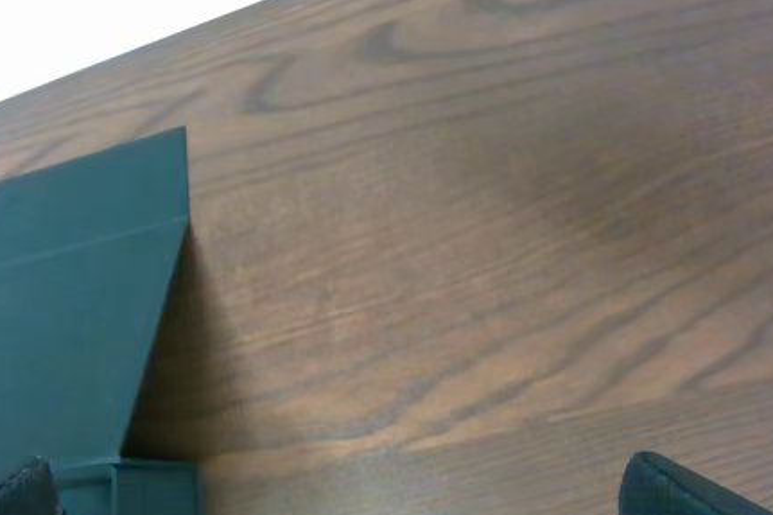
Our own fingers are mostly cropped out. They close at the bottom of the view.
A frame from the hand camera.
Advance the TCP 30 centimeters along its approach direction: would it remain short of the lid at (15, 379)? Answer in JSON. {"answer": false}
My fingers vs the lid at (15, 379): how far apart, left to right (cm)? Answer in JSON. Count left as positive. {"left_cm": 18.1}
